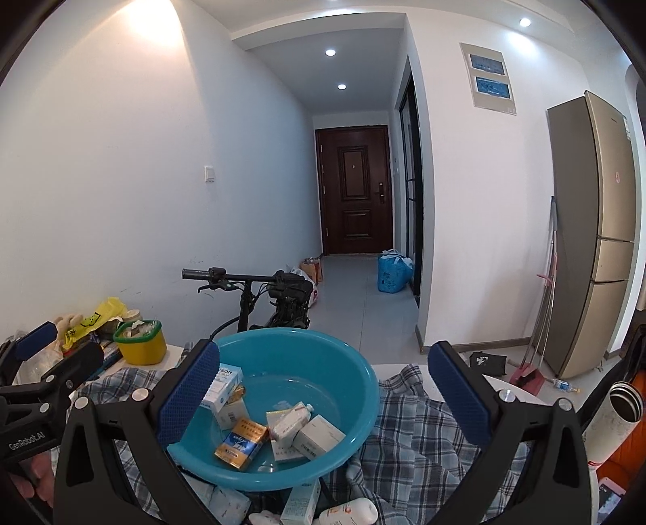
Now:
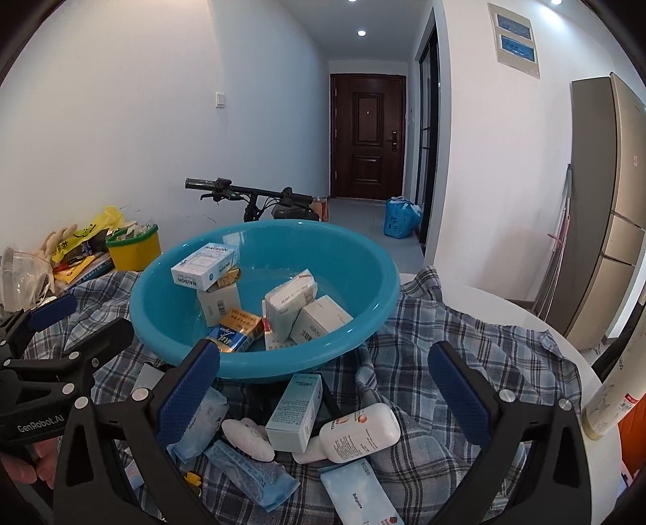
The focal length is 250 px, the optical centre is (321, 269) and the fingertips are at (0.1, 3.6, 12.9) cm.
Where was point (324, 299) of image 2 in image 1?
[316, 418]
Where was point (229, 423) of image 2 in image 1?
[253, 516]
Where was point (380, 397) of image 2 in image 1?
[364, 490]
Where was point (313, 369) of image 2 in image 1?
[311, 480]
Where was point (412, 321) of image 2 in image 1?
[396, 417]
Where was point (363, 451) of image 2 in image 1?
out of view
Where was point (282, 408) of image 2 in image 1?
[291, 504]
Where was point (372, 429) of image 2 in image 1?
[355, 518]
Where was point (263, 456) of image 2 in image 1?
out of view
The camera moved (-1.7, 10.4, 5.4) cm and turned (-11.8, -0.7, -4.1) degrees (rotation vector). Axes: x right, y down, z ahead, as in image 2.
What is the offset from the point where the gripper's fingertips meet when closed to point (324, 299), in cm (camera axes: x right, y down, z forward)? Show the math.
Match in image 1: (316, 418)
Lens distortion: too large to triangulate
Depth by eye ≈ 27.1 cm
Right of the camera = (x − centre x) × depth ÷ focal length = (324 − 321) × 27.1 ÷ 250 = 0.3 cm
Down from the camera = (y − centre y) × depth ÷ focal length = (299 − 269) × 27.1 ÷ 250 = 3.3 cm
Offset = (right, down, depth) − fingertips = (0.3, 3.3, 27.1) − (0.1, 3.6, 12.9) = (0.2, -0.3, 14.2) cm
Between the fingers? no
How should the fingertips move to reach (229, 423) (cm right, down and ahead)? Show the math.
Match in image 1: (253, 516)
Lens distortion: too large to triangulate
Depth by eye ≈ 15.6 cm
Right of the camera ≈ -7.1 cm
Down from the camera ≈ 11.9 cm
Offset = (right, down, depth) − fingertips = (-7.1, 11.9, 15.6) − (0.1, 3.6, 12.9) = (-7.2, 8.3, 2.7) cm
Between the fingers? no
